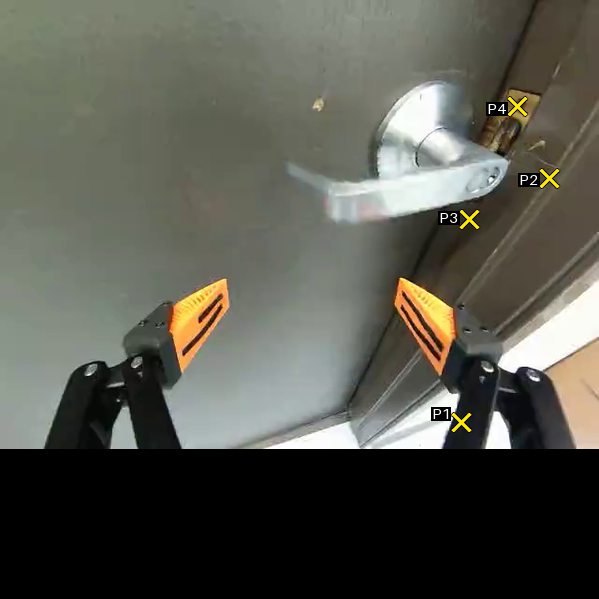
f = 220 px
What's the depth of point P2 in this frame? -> About 156 millimetres
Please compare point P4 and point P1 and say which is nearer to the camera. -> Point P1
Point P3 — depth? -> About 218 millimetres
